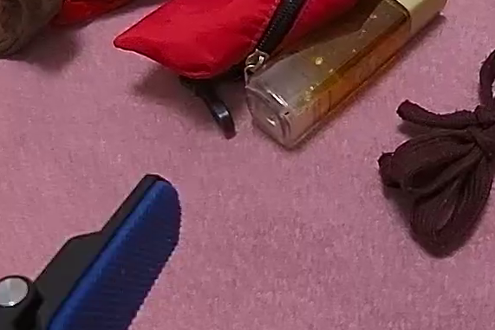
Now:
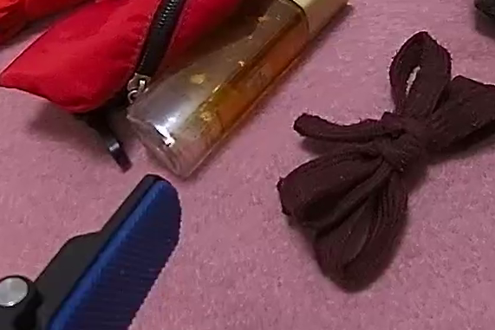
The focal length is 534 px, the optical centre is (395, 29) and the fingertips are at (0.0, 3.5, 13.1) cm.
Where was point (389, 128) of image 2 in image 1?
[481, 119]
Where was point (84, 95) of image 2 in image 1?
[206, 64]
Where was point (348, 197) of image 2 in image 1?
[445, 172]
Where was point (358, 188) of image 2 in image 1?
[453, 166]
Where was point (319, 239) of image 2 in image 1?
[417, 205]
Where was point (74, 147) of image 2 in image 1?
[180, 113]
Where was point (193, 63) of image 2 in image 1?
[310, 47]
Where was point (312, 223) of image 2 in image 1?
[414, 190]
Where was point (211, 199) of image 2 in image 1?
[313, 170]
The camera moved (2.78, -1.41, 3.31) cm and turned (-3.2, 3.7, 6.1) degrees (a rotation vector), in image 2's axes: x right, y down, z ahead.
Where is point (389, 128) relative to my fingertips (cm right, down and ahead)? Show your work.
In image 1: (481, 119)
Lens distortion: small
With the camera's turn undone = (481, 119) rotated by (3.2, -3.7, -6.1) degrees = (453, 80)
Disparity in x = 453 − 389 = 64 px
Pixels from centre = 453 − 395 = 58 px
Depth = (focal length × move right − pixels from centre × move ahead) ÷ disparity = (534 × 2.78 − 58 × 3.31) ÷ 64 = (1484.52 − 191.98) ÷ 64 = 1292.54 ÷ 64 = 20.2 cm
Right of the camera = (x − centre x) × depth ÷ focal length = (389 − 395) × 20.2 ÷ 534 = -0.2 cm
Down from the camera = (y − centre y) × depth ÷ focal length = (128 − 29) × 20.2 ÷ 534 = 3.7 cm
Offset = (right, down, depth) − fingertips = (-0.2, 3.7, 20.2) − (0.0, 3.5, 13.1) = (-0.2, 0.2, 7.1) cm
Between the fingers? no
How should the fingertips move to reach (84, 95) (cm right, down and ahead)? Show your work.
In image 1: (206, 64)
Lens distortion: too large to triangulate
Depth by eye ≈ 18.5 cm
Right of the camera ≈ -12.4 cm
Down from the camera ≈ 2.6 cm
Offset = (right, down, depth) − fingertips = (-12.4, 2.6, 18.5) − (0.0, 3.5, 13.1) = (-12.4, -0.9, 5.4) cm
Between the fingers? no
